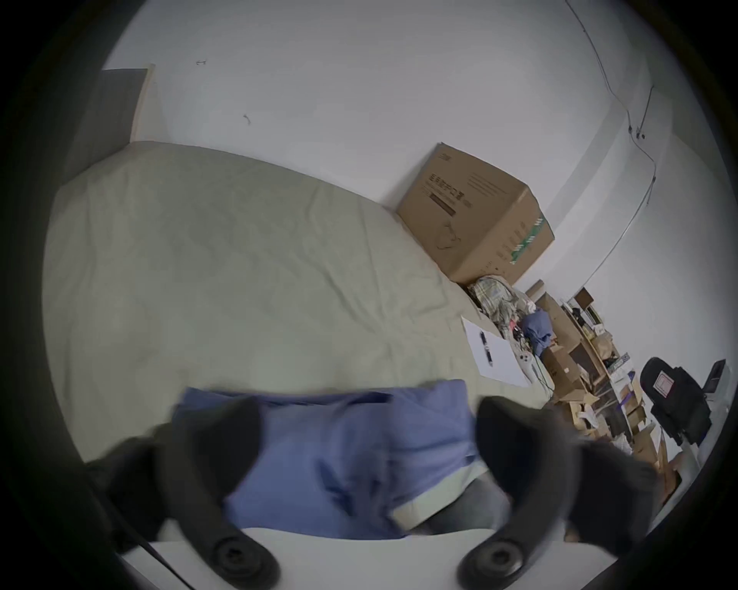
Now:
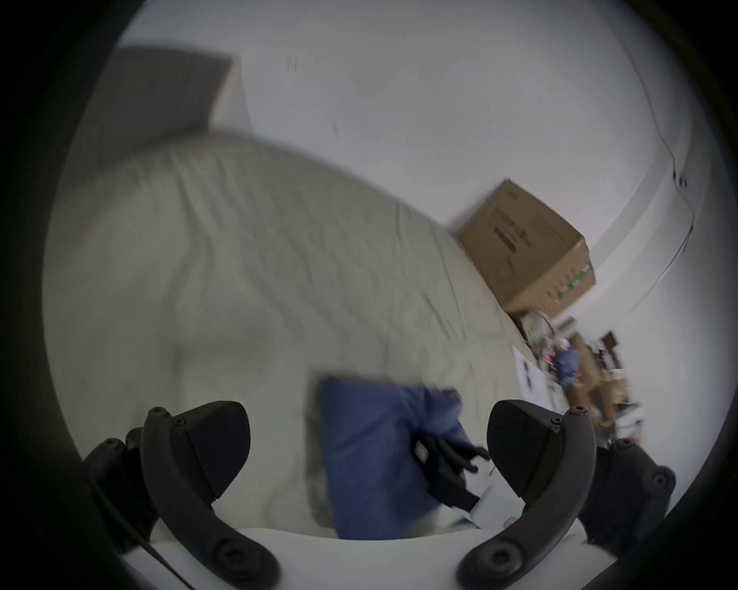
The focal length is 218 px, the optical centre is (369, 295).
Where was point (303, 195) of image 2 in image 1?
[198, 194]
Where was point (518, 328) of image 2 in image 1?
[470, 297]
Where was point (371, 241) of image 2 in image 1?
[265, 225]
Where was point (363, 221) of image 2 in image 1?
[262, 207]
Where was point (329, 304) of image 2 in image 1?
[190, 296]
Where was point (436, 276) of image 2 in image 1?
[350, 251]
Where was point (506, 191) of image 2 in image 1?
[439, 154]
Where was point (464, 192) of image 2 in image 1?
[395, 164]
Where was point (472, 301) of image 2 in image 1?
[401, 273]
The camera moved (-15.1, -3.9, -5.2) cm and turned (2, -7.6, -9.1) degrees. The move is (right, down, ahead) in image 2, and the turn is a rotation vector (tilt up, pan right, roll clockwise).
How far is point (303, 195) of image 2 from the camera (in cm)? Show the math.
Match in image 1: (198, 194)
Lens distortion: too large to triangulate
Depth: about 49.7 cm
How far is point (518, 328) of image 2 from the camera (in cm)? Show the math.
Match in image 1: (470, 297)
Lens distortion: too large to triangulate
Depth: about 83.7 cm
